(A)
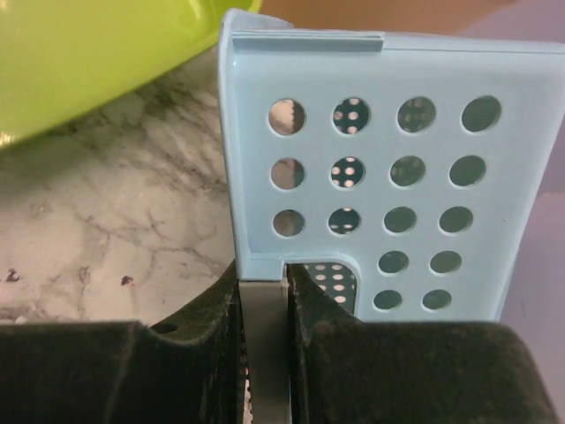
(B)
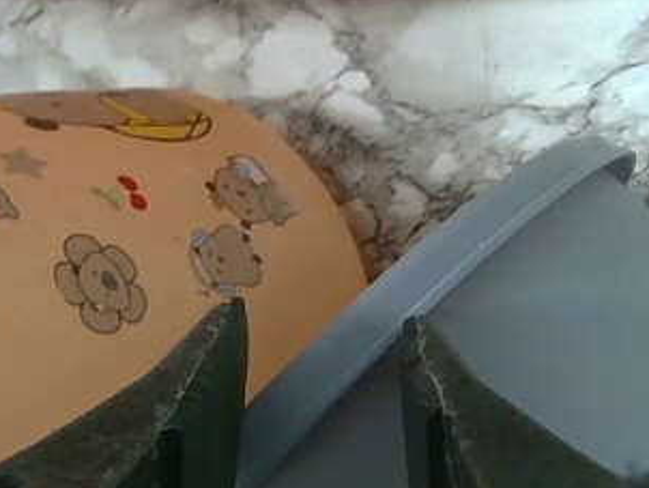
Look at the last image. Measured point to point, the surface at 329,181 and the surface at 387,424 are 25.4 centimeters apart.
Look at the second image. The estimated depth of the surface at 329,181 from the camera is 40.4 centimeters.
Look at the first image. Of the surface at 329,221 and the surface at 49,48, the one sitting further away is the surface at 49,48.
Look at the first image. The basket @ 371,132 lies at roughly 10.4 centimeters from the camera.
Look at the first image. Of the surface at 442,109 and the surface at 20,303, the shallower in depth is the surface at 442,109.
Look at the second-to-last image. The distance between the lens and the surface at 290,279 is 10.9 centimeters.
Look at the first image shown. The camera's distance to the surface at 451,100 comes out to 10.0 centimeters.
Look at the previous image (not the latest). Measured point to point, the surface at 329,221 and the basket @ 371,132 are 3.3 centimeters apart.
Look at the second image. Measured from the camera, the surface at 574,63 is 33.4 centimeters away.
